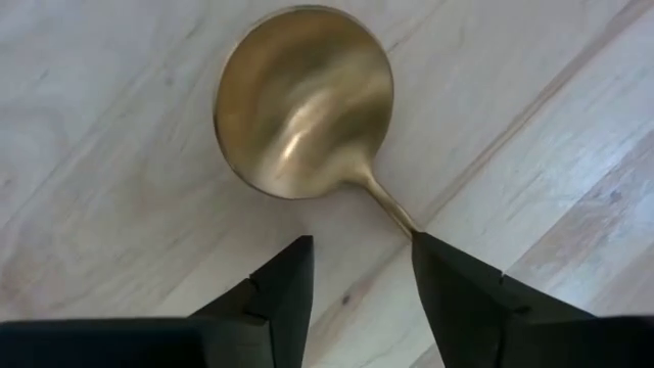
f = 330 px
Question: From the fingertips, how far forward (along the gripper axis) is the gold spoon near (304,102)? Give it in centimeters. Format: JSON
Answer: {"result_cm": 0.7}

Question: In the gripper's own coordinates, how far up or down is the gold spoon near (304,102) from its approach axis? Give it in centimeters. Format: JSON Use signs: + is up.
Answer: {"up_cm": 4.5}

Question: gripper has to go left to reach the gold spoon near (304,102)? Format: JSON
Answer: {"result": true}

